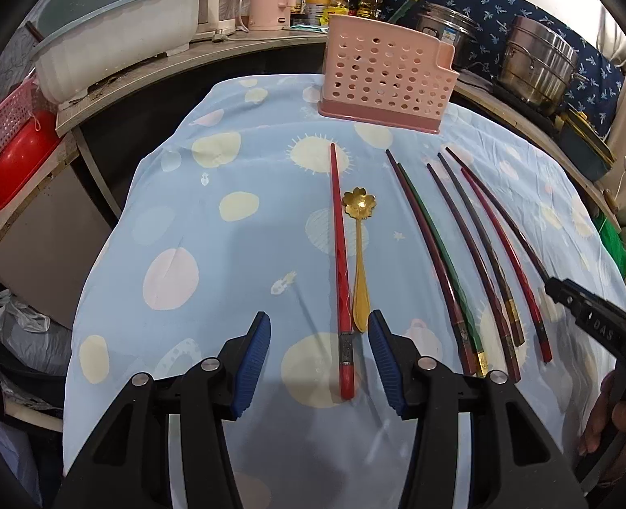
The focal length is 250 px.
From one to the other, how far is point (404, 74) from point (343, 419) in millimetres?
358

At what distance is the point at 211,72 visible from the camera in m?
0.59

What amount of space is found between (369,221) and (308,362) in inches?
4.72

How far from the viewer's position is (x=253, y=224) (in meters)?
0.18

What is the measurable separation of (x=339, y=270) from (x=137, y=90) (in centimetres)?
44.3

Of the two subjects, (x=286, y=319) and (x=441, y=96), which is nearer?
(x=286, y=319)

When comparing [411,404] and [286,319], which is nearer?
[411,404]

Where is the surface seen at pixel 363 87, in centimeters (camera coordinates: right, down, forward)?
(6.4, -21.4, 26.5)

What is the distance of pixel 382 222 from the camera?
0.653 ft

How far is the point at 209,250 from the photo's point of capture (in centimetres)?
16.8

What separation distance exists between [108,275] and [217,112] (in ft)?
0.78

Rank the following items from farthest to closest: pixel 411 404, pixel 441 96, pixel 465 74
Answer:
pixel 465 74, pixel 441 96, pixel 411 404

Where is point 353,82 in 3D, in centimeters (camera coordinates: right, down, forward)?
(5.0, -21.9, 26.2)

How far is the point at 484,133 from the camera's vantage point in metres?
0.32

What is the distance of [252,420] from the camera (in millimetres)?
111

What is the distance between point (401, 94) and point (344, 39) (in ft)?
0.34

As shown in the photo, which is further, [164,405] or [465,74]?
[465,74]

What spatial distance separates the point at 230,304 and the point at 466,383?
133 millimetres

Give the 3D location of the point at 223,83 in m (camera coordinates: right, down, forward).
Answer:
(-0.165, -0.310, 0.356)

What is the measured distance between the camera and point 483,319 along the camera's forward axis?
15.4 centimetres

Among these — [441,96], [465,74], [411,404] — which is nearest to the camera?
[411,404]

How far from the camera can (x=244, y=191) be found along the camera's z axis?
20.4 centimetres

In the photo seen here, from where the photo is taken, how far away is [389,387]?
8.2 centimetres
